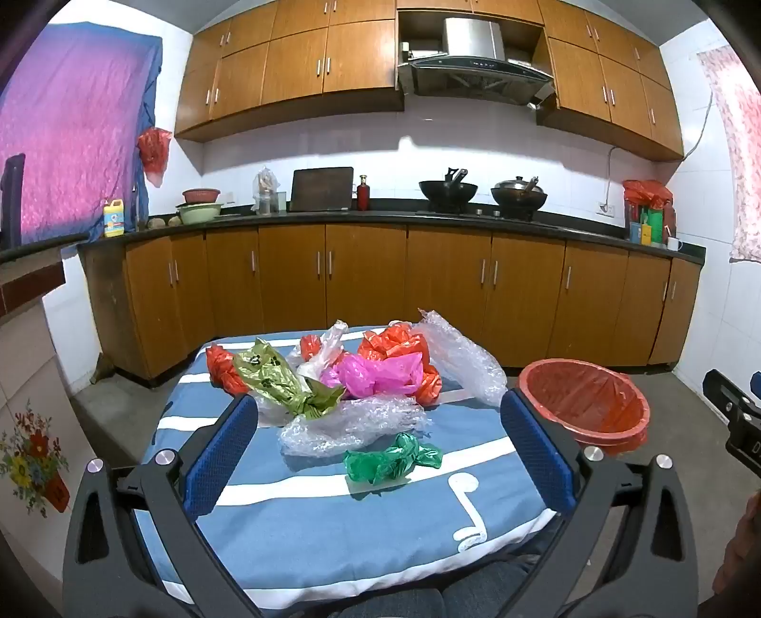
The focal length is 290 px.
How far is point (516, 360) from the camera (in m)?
1.373
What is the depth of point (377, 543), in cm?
20.5
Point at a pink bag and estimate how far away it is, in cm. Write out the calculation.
Location: (392, 376)
Edge pixels: (320, 377), (422, 374)
Size in pixels = √((422 - 320)² + (377 - 374)²) = 102 px
Physical size ≈ 13.4 cm
Distance = focal length × physical size / size in pixels = 290 × 13.4 / 102 = 38.1 cm
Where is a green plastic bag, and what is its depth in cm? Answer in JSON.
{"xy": [376, 466], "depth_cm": 26.4}
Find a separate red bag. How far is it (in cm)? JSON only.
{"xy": [220, 365], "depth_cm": 42.0}
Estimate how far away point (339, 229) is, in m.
1.315
